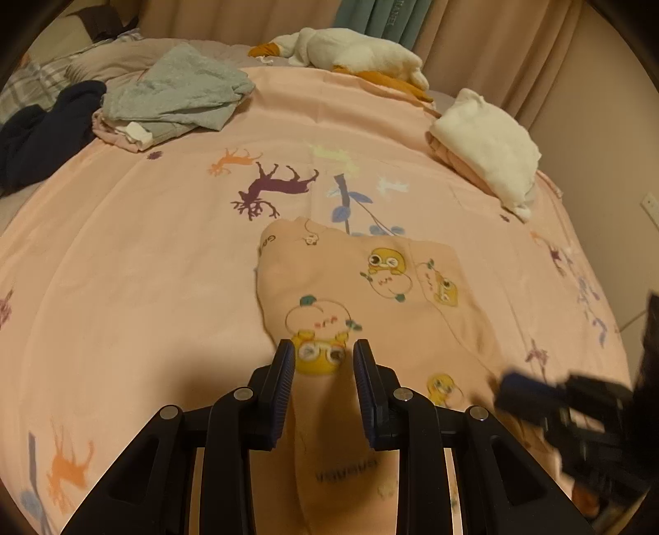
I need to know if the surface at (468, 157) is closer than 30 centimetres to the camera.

no

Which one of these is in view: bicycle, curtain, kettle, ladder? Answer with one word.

curtain

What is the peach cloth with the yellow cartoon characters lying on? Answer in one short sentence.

It is lying on a bed covered with a peach sheet printed with deer.

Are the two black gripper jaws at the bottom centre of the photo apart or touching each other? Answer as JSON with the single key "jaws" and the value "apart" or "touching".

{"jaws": "apart"}

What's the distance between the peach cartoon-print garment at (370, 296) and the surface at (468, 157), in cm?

43.9 centimetres

